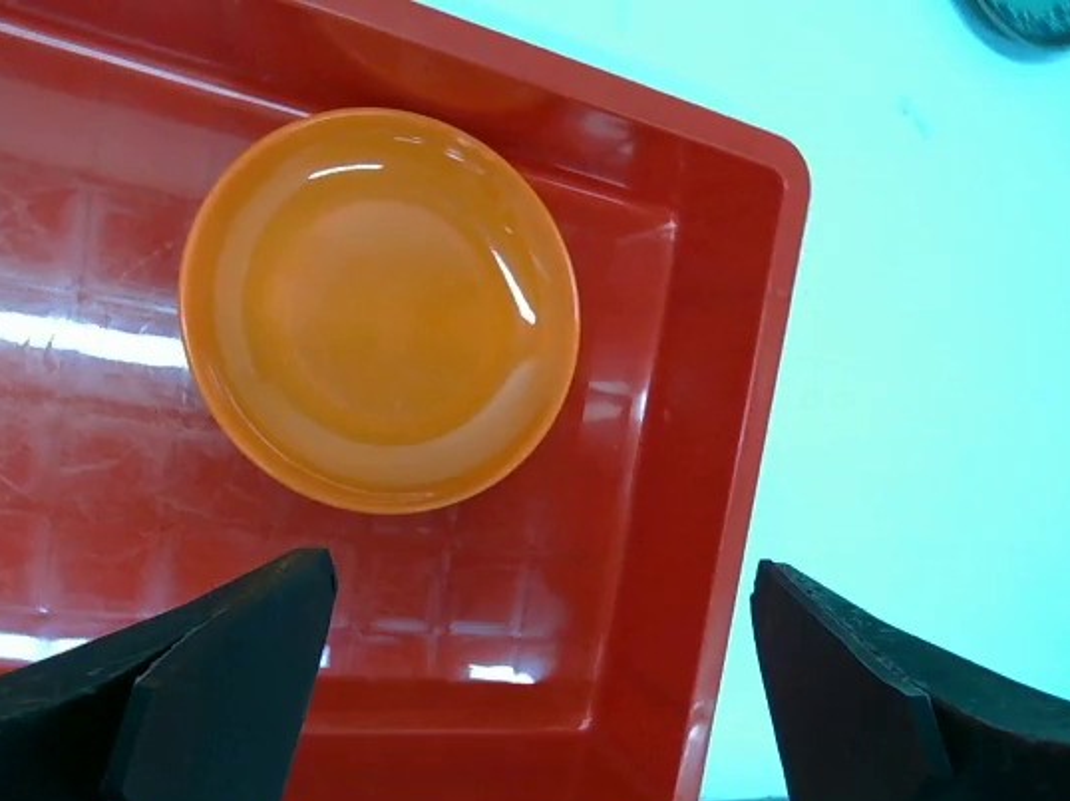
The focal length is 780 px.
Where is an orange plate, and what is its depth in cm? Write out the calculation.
Location: (378, 307)
Edge pixels: (379, 110), (379, 513)
Span in the image = 513 - 110 = 403 px
True span ≈ 14.5 cm
Depth = focal length * true span / span in the image = 780 * 14.5 / 403 = 28.1 cm
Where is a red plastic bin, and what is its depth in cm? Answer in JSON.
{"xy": [52, 259], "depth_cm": 27.6}
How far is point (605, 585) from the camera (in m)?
0.38
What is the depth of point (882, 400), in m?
0.43
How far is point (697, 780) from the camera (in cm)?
32.4
